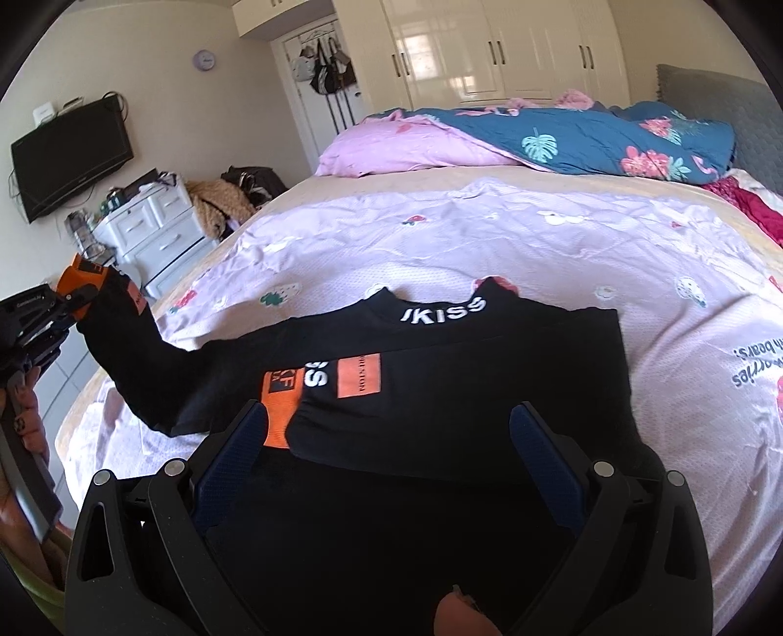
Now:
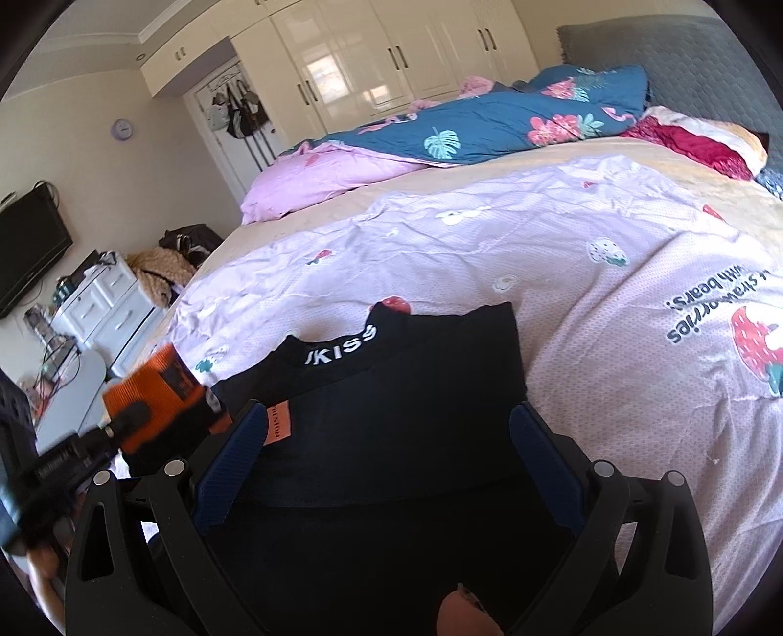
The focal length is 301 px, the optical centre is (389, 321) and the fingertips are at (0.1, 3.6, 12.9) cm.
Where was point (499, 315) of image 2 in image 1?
[607, 319]
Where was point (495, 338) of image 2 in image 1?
[601, 339]
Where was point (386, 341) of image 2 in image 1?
[495, 317]
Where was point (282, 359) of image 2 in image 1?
[372, 310]
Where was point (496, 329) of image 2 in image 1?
[604, 331]
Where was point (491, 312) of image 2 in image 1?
[599, 315]
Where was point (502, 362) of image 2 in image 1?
[605, 363]
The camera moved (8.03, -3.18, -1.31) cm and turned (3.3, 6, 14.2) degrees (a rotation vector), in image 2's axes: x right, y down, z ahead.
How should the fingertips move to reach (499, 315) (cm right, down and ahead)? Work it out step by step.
Same point in image 1: (607, 319)
Lens distortion: too large to triangulate
Estimated depth ≈ 27.8 cm
Right of the camera ≈ 10.7 cm
Down from the camera ≈ -0.6 cm
From the fingertips = (right, down, depth) - fingertips = (10.7, -0.6, 27.8) - (0.1, 3.6, 12.9) = (10.6, -4.2, 14.9) cm
Between the fingers? no
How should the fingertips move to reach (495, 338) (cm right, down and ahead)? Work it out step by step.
Same point in image 1: (601, 339)
Lens distortion: too large to triangulate
Estimated depth ≈ 26.0 cm
Right of the camera ≈ 9.6 cm
Down from the camera ≈ 1.6 cm
From the fingertips = (right, down, depth) - fingertips = (9.6, 1.6, 26.0) - (0.1, 3.6, 12.9) = (9.5, -2.0, 13.1) cm
Between the fingers? no
